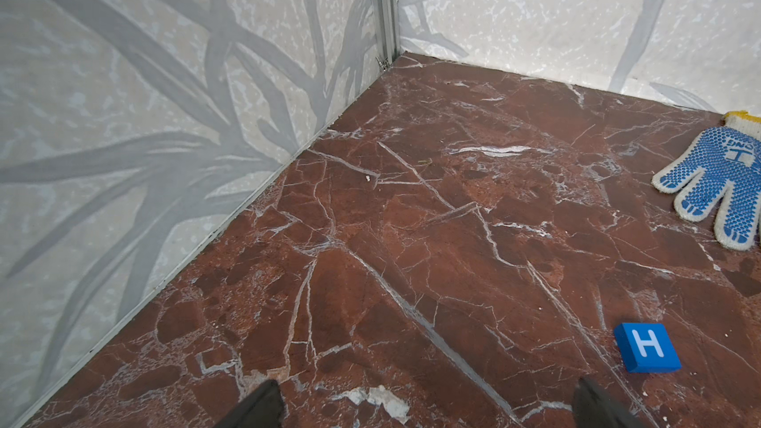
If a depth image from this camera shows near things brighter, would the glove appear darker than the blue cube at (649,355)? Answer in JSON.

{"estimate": "yes"}

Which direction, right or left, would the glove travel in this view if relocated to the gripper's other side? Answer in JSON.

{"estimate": "left"}

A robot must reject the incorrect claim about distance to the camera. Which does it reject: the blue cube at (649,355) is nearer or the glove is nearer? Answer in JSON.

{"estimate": "the glove is nearer"}

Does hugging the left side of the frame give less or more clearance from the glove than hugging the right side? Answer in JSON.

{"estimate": "more"}

